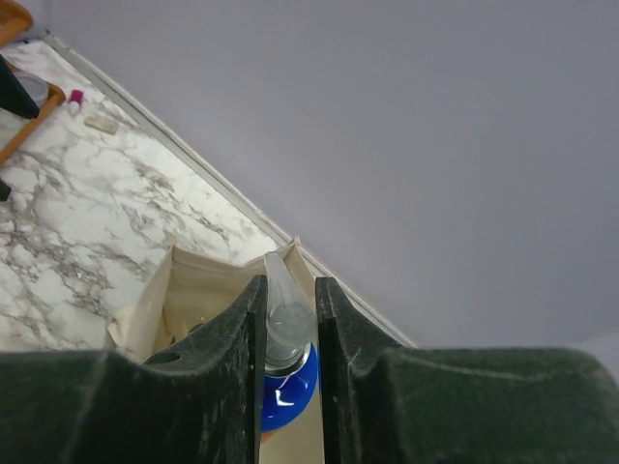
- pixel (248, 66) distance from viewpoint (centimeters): 63.7
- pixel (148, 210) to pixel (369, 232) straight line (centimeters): 41.5
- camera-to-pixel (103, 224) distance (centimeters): 65.4
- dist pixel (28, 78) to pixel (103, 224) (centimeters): 29.5
